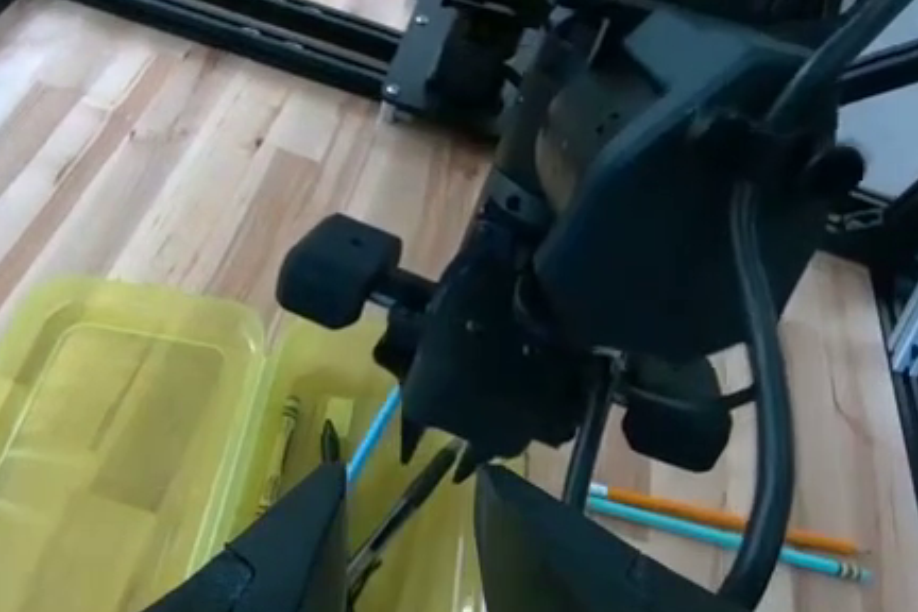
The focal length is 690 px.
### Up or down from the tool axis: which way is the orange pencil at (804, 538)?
down

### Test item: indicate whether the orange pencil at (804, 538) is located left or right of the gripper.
right

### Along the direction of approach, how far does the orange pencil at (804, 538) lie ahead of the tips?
25.8 cm

